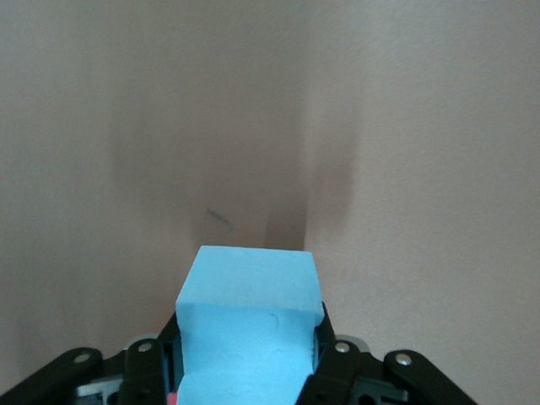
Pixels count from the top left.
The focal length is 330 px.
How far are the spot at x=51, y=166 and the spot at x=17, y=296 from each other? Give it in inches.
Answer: 3.9 inches.
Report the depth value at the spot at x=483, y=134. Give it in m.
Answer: 0.180 metres.
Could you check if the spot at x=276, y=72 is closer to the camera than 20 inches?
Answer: Yes.
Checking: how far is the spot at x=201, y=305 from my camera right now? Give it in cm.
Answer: 12.5 centimetres.
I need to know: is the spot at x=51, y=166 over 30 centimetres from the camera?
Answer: No.
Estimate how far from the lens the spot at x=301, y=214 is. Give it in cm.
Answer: 19.9 centimetres.
